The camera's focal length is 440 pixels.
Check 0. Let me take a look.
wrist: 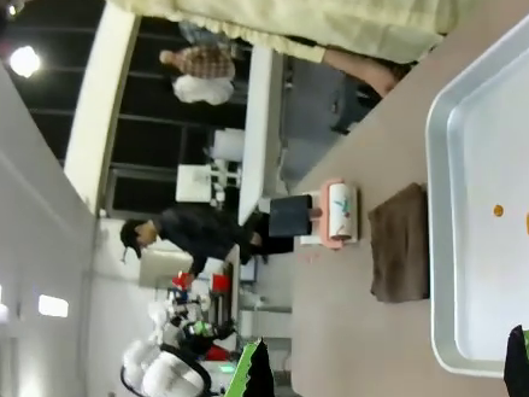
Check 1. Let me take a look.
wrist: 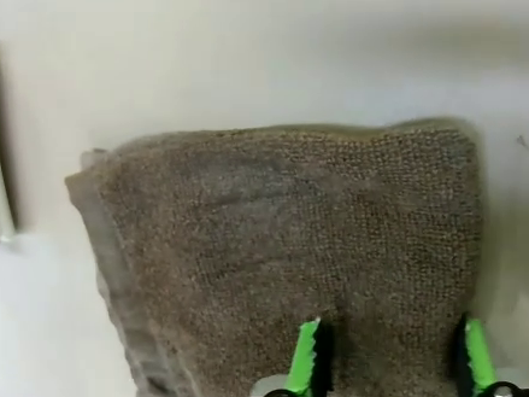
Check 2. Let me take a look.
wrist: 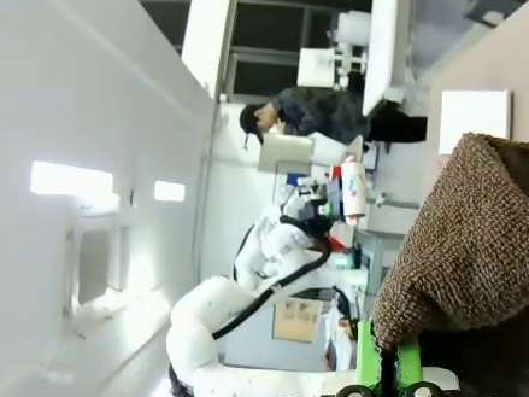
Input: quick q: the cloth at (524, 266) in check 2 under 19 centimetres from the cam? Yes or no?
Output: yes
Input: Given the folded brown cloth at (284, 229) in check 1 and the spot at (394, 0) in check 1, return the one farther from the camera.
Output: folded brown cloth at (284, 229) in check 1
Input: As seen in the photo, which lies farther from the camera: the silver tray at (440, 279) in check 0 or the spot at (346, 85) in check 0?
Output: spot at (346, 85) in check 0
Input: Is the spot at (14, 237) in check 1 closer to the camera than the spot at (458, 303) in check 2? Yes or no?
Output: no
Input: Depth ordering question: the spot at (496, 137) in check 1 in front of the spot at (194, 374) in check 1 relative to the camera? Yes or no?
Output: yes
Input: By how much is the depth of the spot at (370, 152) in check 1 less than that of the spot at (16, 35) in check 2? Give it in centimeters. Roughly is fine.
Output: 175
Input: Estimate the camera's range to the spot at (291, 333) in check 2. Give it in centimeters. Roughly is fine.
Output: 327
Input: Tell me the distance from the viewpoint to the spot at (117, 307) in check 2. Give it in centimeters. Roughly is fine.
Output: 344
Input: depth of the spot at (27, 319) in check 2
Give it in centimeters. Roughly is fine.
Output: 218
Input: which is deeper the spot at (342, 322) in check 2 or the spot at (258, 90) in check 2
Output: spot at (258, 90) in check 2
